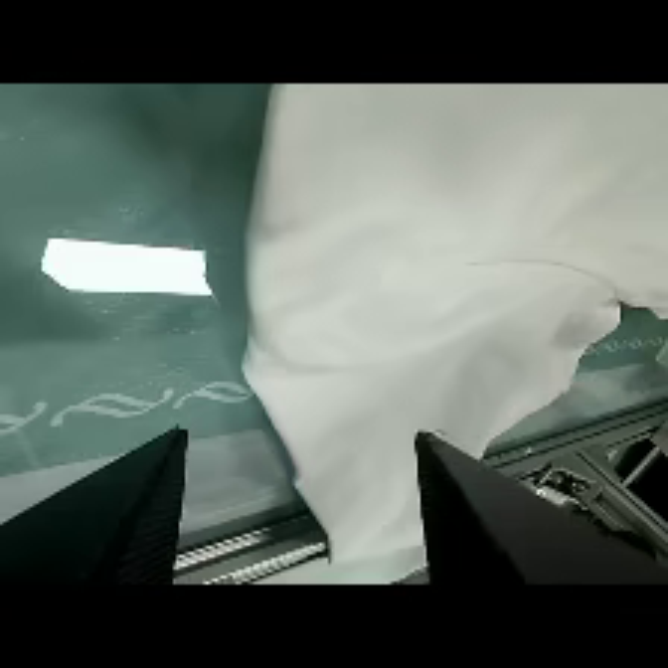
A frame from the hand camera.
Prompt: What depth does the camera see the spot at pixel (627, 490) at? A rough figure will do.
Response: The depth is 18 inches.

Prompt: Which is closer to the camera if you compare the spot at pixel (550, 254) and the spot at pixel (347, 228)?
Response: Closer: the spot at pixel (347, 228)

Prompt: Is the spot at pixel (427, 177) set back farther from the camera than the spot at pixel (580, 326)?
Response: No

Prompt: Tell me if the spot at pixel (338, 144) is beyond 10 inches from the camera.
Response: No

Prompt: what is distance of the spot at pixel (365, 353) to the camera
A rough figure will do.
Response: 9 inches, roughly.

